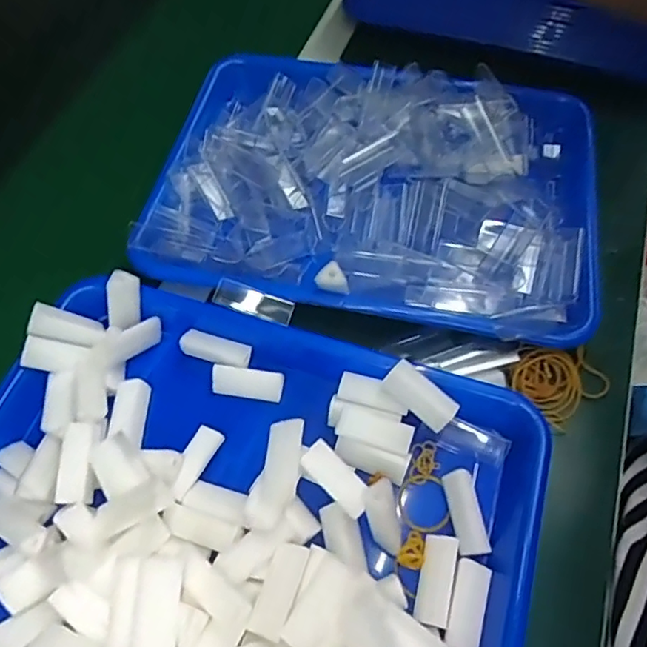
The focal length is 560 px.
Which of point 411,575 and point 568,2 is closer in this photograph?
point 411,575

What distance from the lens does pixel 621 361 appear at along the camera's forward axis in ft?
1.359

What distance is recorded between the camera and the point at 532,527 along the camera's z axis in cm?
32.8

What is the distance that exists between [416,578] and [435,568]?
0.050 feet

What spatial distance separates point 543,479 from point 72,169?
1455mm

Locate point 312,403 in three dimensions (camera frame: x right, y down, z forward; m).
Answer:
(-0.007, 0.053, 0.371)

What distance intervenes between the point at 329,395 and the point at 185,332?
109mm

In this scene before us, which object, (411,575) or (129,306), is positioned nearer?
(411,575)

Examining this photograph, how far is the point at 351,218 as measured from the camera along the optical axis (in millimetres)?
430

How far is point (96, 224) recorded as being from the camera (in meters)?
1.557

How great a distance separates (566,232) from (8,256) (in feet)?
5.077

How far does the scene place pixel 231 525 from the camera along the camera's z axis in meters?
0.314

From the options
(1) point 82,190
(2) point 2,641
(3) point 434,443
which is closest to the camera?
(2) point 2,641

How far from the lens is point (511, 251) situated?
40.5 cm

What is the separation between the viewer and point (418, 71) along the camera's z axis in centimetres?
46.5

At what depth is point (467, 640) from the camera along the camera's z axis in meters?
0.290

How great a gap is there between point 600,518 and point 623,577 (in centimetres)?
11.7

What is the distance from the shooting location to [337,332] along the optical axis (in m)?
0.404

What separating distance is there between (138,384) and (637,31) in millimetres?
459

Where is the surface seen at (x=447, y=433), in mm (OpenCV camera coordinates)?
(77, 68, 349)

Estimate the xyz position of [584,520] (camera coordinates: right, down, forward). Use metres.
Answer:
(0.194, 0.147, 0.420)

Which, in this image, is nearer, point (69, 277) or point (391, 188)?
point (391, 188)

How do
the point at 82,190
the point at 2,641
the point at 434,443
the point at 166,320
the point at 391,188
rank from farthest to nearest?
1. the point at 82,190
2. the point at 391,188
3. the point at 166,320
4. the point at 434,443
5. the point at 2,641
